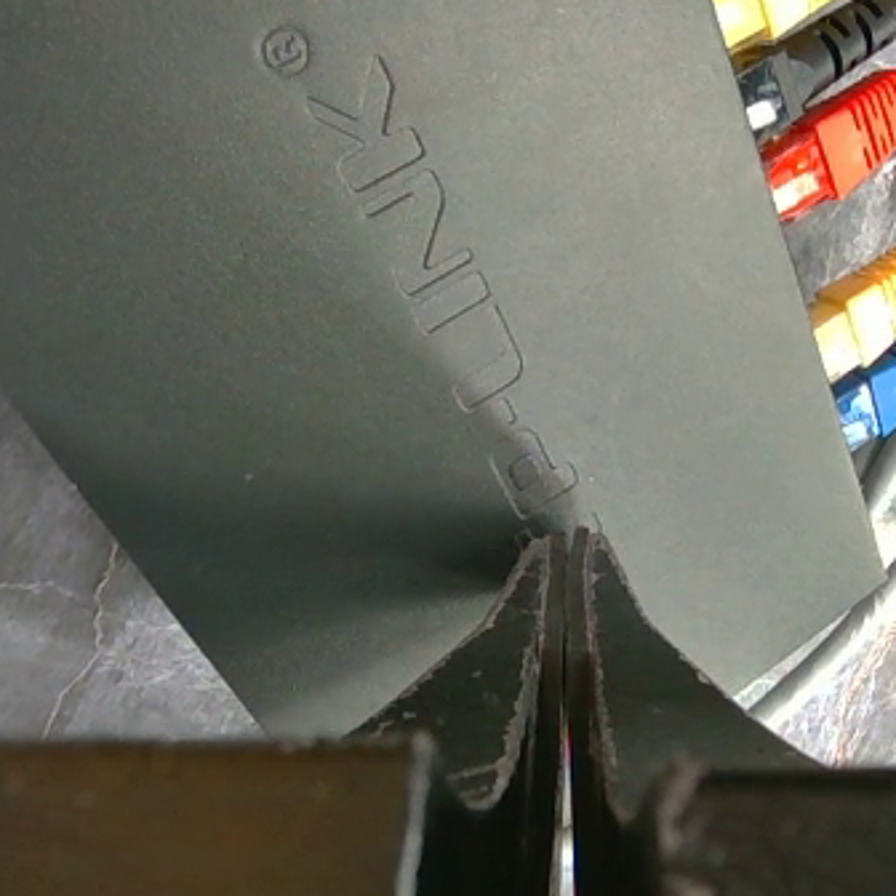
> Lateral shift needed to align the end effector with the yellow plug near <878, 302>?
Right 0.053m.
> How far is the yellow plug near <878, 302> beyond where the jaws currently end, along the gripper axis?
Around 0.048m.
